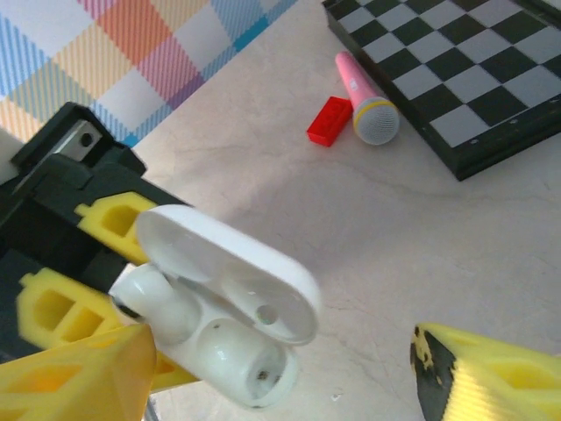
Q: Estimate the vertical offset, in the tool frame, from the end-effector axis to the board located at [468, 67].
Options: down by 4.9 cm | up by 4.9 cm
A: up by 4.9 cm
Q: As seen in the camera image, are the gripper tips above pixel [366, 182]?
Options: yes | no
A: no
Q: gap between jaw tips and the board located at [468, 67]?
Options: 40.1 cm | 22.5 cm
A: 40.1 cm
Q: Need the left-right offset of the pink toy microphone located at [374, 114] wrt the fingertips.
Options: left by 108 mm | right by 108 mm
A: right by 108 mm
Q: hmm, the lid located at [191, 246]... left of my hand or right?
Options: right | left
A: left
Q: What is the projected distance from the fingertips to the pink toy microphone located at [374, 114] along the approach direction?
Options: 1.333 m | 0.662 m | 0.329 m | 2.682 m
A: 0.329 m
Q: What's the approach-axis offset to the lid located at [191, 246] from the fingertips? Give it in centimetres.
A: 1.4 cm.
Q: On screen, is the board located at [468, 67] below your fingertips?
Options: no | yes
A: no
